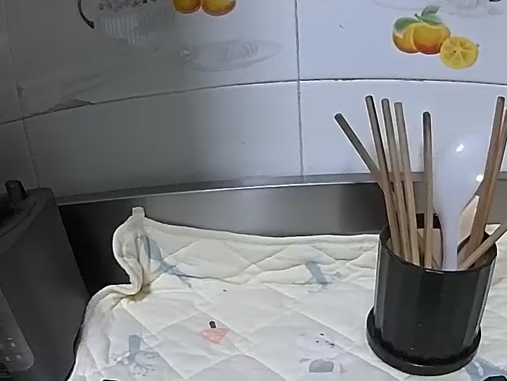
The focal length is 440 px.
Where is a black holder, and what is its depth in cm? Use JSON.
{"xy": [425, 319], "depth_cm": 35.4}
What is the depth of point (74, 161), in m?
0.465
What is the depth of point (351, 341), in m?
0.421
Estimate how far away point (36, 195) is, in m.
0.391
